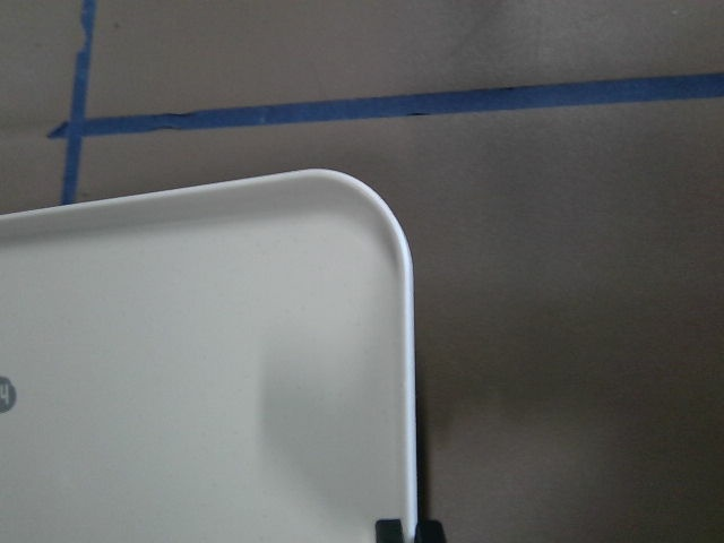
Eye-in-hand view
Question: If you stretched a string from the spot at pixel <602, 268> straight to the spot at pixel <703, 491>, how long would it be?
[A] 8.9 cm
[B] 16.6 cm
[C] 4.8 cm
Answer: [A]

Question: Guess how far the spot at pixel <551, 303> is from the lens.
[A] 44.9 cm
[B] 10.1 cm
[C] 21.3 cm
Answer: [C]

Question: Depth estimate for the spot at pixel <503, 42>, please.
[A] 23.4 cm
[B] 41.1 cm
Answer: [A]

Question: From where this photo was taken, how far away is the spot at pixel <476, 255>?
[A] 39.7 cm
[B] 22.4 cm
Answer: [B]

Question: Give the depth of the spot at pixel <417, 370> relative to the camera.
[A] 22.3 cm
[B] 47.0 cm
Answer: [A]

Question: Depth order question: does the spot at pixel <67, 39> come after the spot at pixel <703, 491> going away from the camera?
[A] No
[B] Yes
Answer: [B]

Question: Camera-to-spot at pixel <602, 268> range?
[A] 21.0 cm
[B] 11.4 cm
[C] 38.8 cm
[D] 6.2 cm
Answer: [A]

